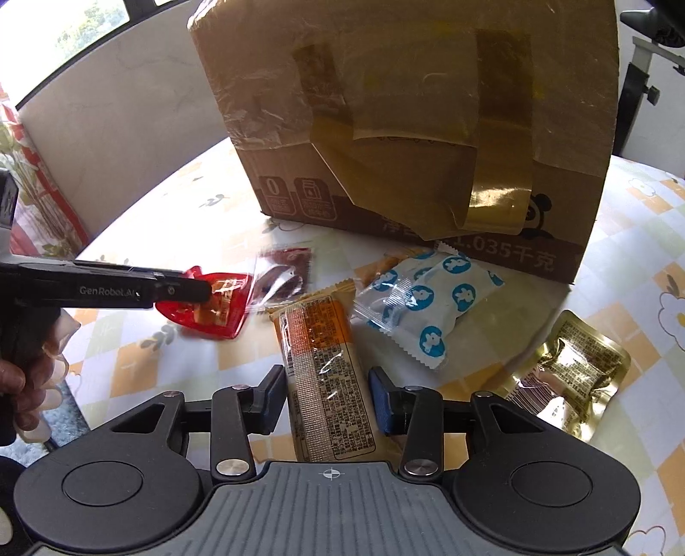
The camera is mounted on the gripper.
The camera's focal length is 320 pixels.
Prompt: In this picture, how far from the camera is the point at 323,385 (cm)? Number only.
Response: 13.2

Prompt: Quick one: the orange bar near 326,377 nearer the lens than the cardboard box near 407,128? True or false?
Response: true

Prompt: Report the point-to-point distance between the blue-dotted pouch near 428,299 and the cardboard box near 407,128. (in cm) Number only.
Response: 10.7

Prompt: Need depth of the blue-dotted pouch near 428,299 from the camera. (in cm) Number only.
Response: 17.9

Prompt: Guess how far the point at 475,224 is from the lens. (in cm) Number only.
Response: 14.3

